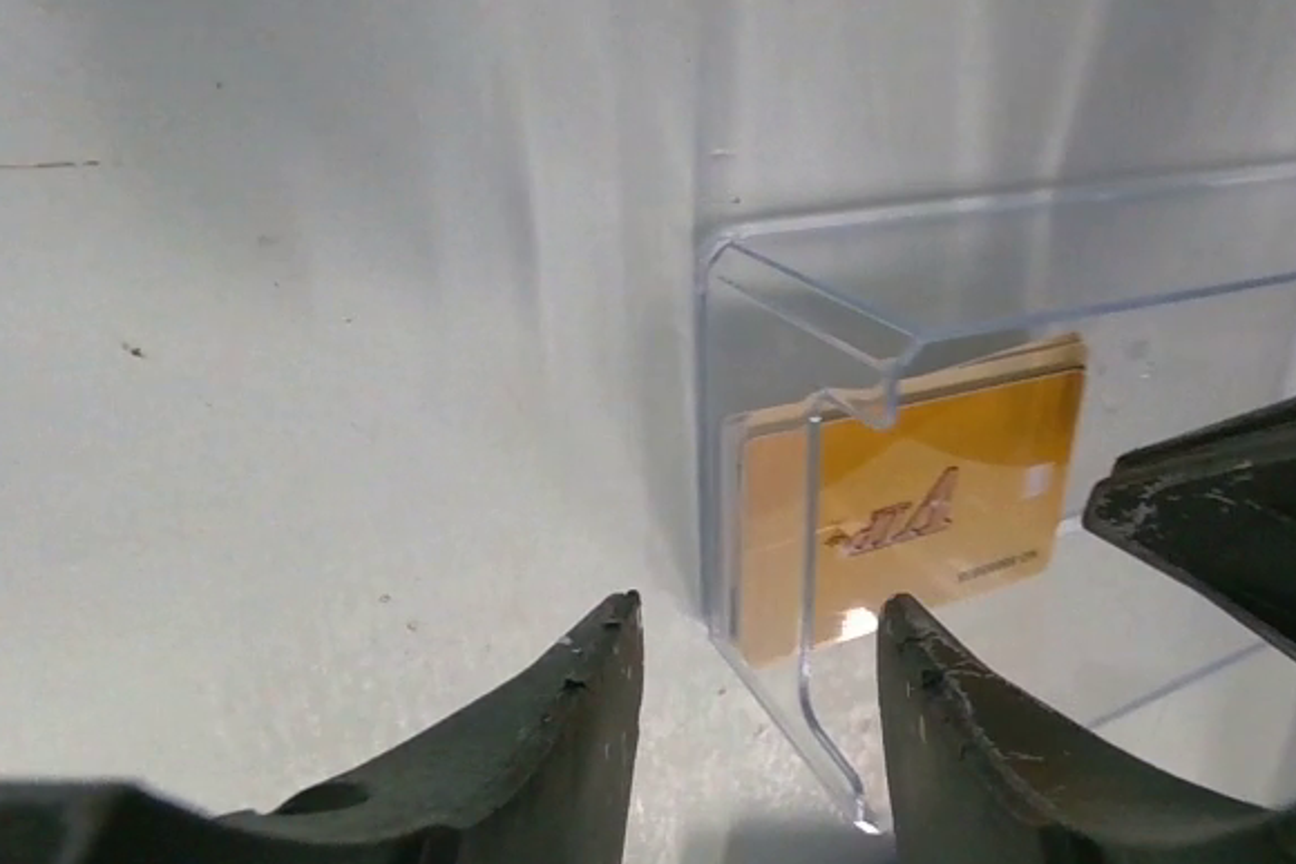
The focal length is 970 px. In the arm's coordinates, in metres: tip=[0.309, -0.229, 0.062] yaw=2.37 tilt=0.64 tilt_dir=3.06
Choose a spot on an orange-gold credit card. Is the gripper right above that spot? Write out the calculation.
Orange-gold credit card: pixel (941, 490)
Where the gripper would land: (629, 484)
Error right in the picture ≈ 0.066 m
Error up in the picture ≈ -0.012 m
Picture right, in the arm's axes = (cos(yaw), sin(yaw)) = (cos(2.37), sin(2.37)) = (-0.717, 0.697)
Picture up, in the arm's axes = (-sin(yaw), cos(yaw)) = (-0.697, -0.717)
Move = error right · picture right + error up · picture up = 0.066 · (-0.717, 0.697) + (-0.012) · (-0.697, -0.717) = (-0.039, 0.055) m
Target = tip + move = (0.309, -0.229) + (-0.039, 0.055) = (0.270, -0.174) m
Length of the move = √((-0.039)² + 0.055²) = 0.067 m
Lined up (within 0.02 m)? 0.067 ≥ 0.02, so no
